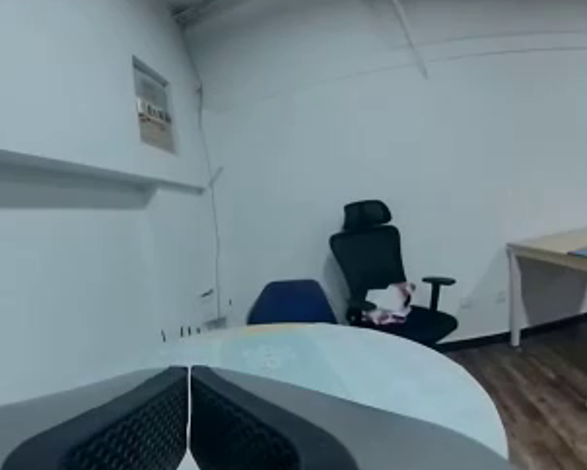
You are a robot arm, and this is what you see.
**Question:** If you stretched a string from the point at (376, 257) straight to pixel (88, 329), how long would it be, in feet?
**Answer:** 5.6

**Question:** In this picture, how far from the camera is the point at (358, 366), in feet?
**Answer:** 2.4

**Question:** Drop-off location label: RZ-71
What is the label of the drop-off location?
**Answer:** It is RZ-71

**Question:** What's the distance to pixel (399, 243) from the camera position, in feet?
**Answer:** 6.7

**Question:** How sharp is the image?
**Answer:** Rather soft and slightly blurry

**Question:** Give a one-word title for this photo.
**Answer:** Office

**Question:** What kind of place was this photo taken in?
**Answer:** It was taken in a plain indoor room with white walls and a dark wooden floor.

**Question:** So which is further, pixel (37, 276) or the point at (376, 257)?
**Answer:** point at (376, 257)

